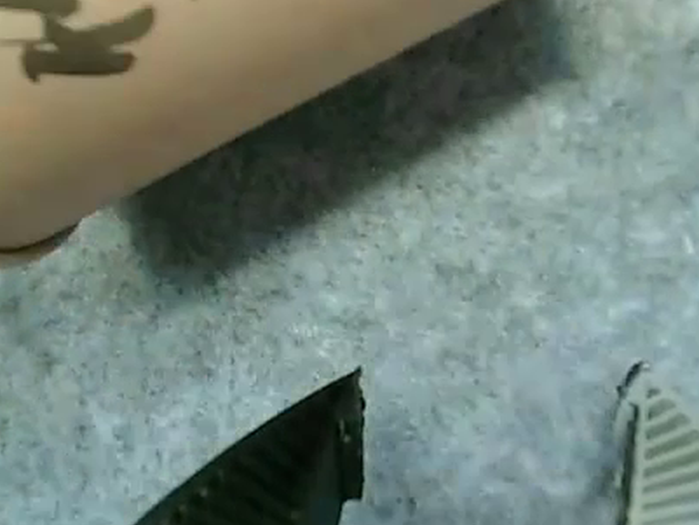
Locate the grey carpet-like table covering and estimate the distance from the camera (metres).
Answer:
[682, 170], 0.115 metres

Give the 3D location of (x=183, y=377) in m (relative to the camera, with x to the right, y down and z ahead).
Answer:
(-0.031, 0.022, 0.149)

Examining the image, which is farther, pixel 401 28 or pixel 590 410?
pixel 590 410

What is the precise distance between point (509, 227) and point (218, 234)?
5.2 centimetres

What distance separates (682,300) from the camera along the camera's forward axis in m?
0.12

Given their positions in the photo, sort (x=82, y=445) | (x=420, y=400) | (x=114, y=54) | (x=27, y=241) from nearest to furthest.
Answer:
(x=114, y=54) < (x=27, y=241) < (x=420, y=400) < (x=82, y=445)

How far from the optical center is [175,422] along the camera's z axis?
151 mm

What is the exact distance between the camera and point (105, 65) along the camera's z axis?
0.302 feet

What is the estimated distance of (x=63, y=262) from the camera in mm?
155

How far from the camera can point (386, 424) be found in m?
0.14

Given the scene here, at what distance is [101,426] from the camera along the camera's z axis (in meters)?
0.16

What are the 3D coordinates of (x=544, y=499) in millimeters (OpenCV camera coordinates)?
(33, 40, 129)

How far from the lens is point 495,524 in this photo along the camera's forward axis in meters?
0.13

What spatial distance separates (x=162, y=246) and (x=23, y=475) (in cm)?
5.9

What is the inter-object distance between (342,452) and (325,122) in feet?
0.18

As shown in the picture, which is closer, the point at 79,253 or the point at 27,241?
the point at 27,241

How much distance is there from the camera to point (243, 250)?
0.14m

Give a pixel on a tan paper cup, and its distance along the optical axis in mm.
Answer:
(196, 13), 90 mm
